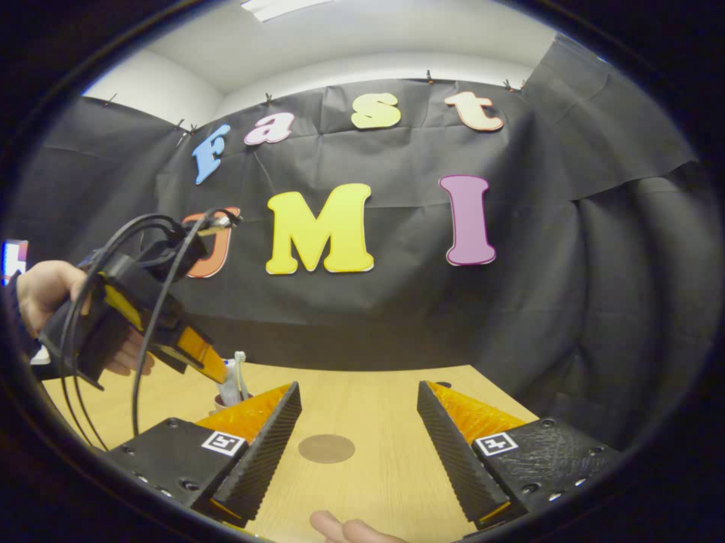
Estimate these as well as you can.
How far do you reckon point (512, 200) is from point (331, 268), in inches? roughly 24.7 in
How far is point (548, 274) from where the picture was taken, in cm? roughly 60.0 cm
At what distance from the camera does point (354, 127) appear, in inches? roughly 31.5 in
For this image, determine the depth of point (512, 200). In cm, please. roughly 62.8 cm
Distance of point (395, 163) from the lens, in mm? roughly 745 mm
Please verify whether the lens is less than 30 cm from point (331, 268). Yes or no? no
